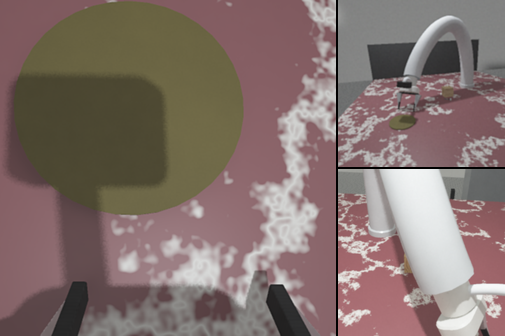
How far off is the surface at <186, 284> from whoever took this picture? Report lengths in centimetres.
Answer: approx. 10.7 cm
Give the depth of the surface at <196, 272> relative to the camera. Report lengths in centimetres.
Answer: approx. 10.9 cm
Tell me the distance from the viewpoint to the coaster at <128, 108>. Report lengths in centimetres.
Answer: approx. 11.5 cm
